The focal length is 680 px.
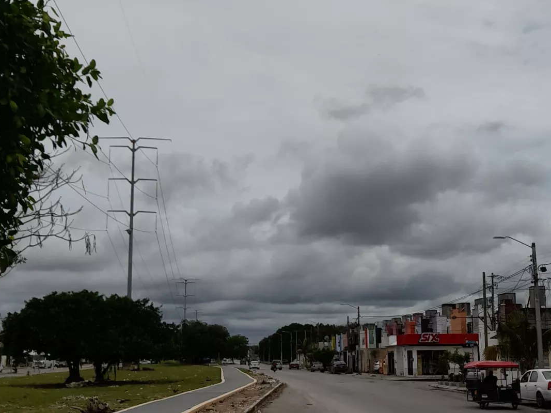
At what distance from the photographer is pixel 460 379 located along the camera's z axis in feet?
177

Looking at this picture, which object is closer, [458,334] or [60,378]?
[60,378]

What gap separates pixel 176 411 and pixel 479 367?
13.3 metres

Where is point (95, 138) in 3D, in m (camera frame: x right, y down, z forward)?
(-1.58, -0.60, 6.00)

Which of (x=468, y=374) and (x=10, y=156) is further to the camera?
(x=468, y=374)

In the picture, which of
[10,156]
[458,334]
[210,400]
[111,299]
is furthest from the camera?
[458,334]

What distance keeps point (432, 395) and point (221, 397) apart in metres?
14.0

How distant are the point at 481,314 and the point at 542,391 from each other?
43322 millimetres

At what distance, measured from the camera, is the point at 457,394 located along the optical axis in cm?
3816

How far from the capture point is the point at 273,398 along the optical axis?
3322 cm

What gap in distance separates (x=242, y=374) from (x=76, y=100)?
208 feet

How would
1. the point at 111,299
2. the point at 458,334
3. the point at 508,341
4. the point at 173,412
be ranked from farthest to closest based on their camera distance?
the point at 458,334
the point at 111,299
the point at 508,341
the point at 173,412

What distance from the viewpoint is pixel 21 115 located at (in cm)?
551

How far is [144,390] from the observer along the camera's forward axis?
3611 centimetres

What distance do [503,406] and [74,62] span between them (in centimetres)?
2706

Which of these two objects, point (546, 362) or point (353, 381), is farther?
point (353, 381)

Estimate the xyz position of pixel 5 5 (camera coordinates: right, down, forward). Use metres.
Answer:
(-2.18, -1.63, 5.54)

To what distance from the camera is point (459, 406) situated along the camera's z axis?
2812 centimetres

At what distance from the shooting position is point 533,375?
95.4 feet

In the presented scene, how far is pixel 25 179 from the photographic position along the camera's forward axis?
20.1 feet

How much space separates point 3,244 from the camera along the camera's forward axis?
610cm

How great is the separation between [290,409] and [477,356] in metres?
37.2

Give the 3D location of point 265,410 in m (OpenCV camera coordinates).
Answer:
(-0.39, 7.67, 25.63)
